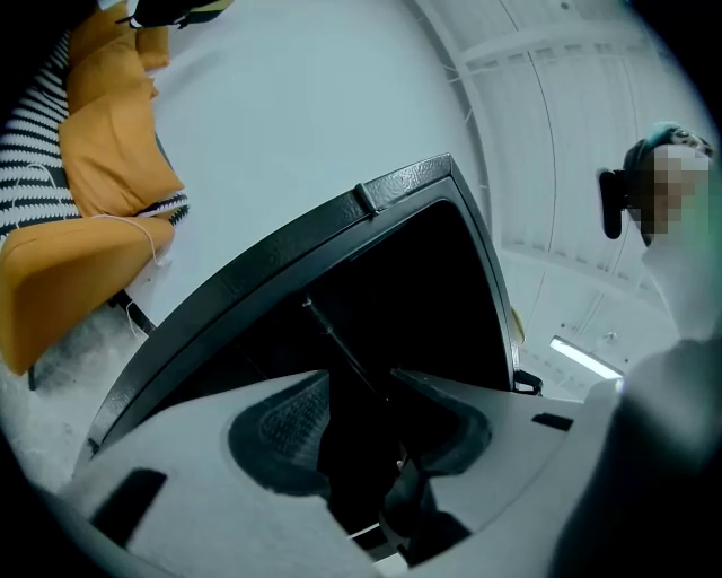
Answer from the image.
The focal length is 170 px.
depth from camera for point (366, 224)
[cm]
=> approx. 9.8 cm
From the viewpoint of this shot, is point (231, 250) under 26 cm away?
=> no
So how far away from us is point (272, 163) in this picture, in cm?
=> approx. 54.5 cm
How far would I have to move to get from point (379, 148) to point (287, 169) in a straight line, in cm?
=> approx. 49.1 cm
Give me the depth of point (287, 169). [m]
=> approx. 0.581 m
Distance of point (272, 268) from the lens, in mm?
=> approx. 81 mm
